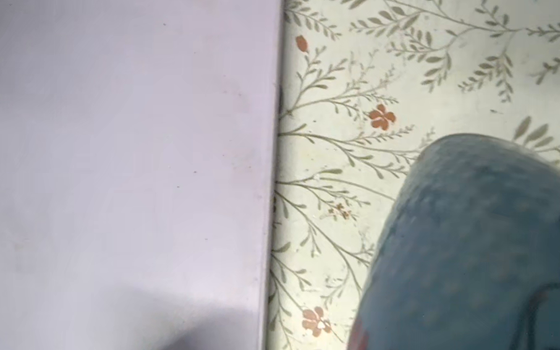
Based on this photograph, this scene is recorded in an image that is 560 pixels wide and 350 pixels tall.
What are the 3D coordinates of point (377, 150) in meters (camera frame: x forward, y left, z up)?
(0.238, -0.058, 0.014)

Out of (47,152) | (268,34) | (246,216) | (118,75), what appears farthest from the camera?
(47,152)

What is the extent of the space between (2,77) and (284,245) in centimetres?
23.2

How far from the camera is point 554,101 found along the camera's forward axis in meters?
0.199

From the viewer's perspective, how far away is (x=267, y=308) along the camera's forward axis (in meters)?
0.273

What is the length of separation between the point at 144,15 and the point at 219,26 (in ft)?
0.175

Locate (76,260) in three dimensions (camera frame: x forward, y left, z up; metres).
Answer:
(0.326, 0.138, -0.054)

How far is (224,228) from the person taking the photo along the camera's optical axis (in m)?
0.278

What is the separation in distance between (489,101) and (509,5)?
0.049 meters

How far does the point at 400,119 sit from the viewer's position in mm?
230

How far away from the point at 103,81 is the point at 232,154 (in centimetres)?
10.2

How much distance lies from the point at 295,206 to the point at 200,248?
0.070 meters

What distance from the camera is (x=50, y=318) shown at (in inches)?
13.41

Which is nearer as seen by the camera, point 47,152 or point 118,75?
point 118,75

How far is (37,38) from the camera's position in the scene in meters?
0.312

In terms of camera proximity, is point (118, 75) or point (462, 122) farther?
point (118, 75)

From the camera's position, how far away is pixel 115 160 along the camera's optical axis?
302 millimetres

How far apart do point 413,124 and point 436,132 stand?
1.4 cm

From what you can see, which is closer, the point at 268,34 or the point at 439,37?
the point at 439,37

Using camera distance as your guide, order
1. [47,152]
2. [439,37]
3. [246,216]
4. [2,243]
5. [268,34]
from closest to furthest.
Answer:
[439,37] → [268,34] → [246,216] → [47,152] → [2,243]

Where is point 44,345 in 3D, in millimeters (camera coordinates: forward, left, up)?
(346, 166, -114)

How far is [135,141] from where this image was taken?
0.294 meters

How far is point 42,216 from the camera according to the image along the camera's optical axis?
331 millimetres
